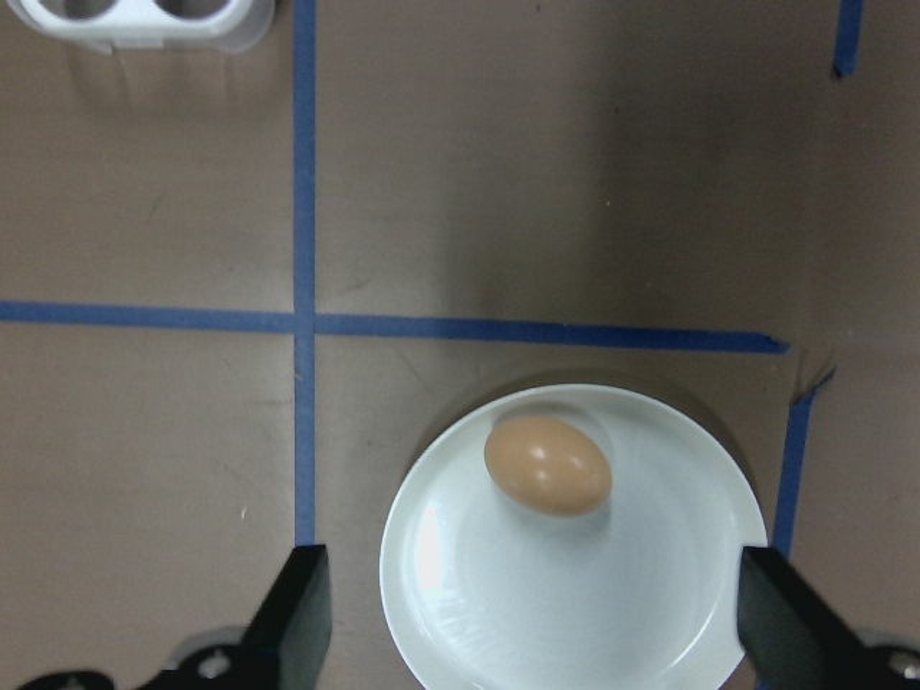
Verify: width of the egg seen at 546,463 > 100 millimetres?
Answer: No.
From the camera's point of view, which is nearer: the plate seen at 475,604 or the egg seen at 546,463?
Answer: Should be the egg.
